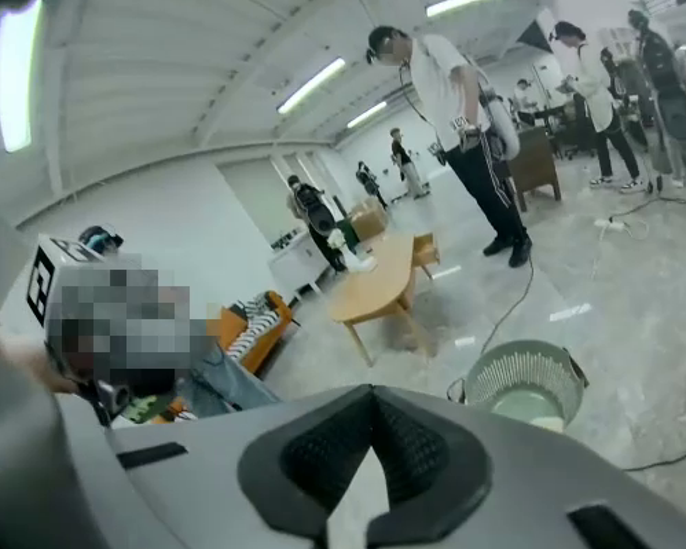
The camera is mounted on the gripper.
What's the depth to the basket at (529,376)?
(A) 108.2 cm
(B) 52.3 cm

(B)

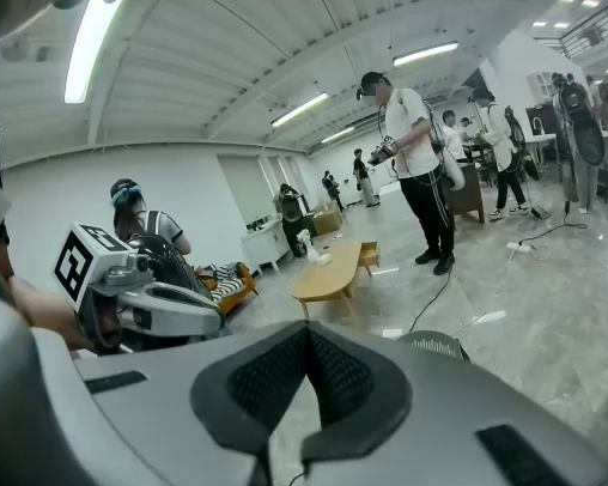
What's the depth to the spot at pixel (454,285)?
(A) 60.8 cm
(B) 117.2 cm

(B)

